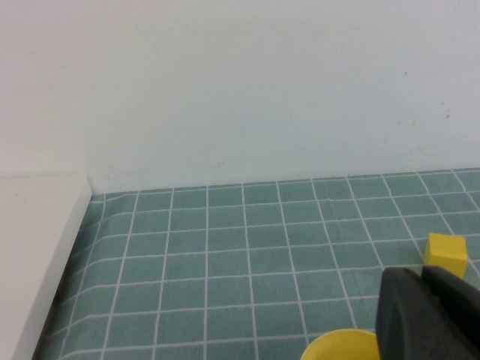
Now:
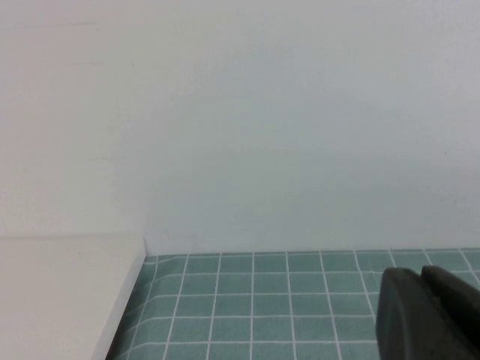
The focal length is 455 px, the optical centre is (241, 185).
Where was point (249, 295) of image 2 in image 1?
[203, 230]
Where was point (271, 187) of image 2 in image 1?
[223, 115]
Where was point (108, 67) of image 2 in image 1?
out of view
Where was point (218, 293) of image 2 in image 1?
[171, 230]
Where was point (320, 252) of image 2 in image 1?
[277, 182]
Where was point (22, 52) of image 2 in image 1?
out of view
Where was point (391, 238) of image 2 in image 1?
[349, 165]
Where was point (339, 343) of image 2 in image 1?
[295, 273]
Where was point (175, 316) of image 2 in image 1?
[126, 257]
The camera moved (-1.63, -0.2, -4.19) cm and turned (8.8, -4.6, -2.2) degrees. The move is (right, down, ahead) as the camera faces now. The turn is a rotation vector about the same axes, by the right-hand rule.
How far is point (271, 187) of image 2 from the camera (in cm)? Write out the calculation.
Match in image 1: (223, 115)
Lens distortion: small
With the camera's turn undone = (223, 115) rotated by (-8.8, 4.6, 2.2) degrees = (261, 186)
Parallax in x = 261 - 271 = -10 px
Pixels from centre = 261 - 241 = 20 px
Depth = (focal length · move right - pixels from centre · move ahead) / parallax = (455 · (-1.63) - 20 · (-4.19)) / (-10) = (-741.65 - (-83.8)) / (-10) = -657.85 / (-10) = 65.8 cm
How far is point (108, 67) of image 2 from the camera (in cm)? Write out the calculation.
Match in image 1: out of view, so can't triangulate
Estimated depth ≈ 59.5 cm
